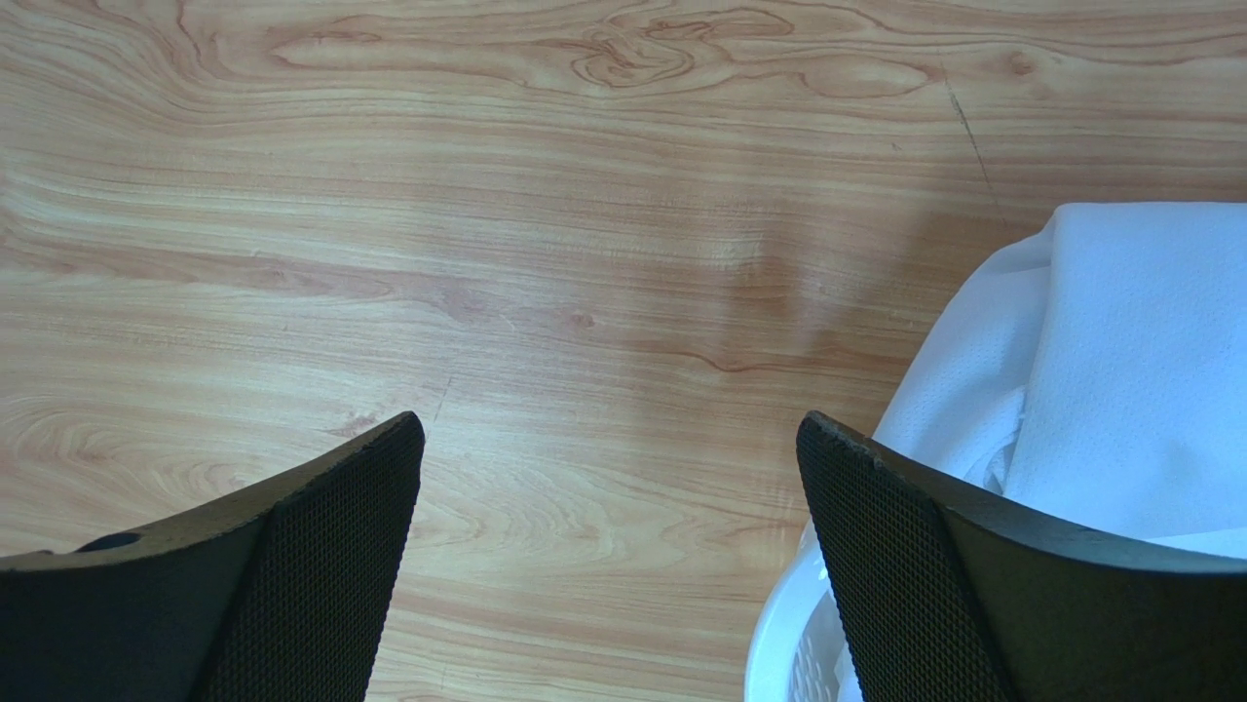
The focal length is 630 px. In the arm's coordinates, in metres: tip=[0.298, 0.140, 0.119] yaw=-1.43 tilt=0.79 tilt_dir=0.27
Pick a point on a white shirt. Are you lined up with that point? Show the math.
White shirt: at (1127, 366)
Spot straight below the gripper: (649, 366)
Offset right in the image ≈ 0.116 m
Offset up in the image ≈ 0.013 m
Image right, in the arm's axes = (cos(yaw), sin(yaw)) = (cos(-1.43), sin(-1.43)) = (0.140, -0.990)
Image up, in the arm's axes = (-sin(yaw), cos(yaw)) = (0.990, 0.140)
Move = offset right × image right + offset up × image up = 0.116 × (0.140, -0.990) + 0.013 × (0.990, 0.140) = (0.029, -0.113) m
Target = tip + move = (0.298, 0.140) + (0.029, -0.113) = (0.327, 0.027) m
Length of the move = √(0.029² + (-0.113)²) = 0.117 m
Lined up (within 0.02 m)? 0.117 ≥ 0.02, so no
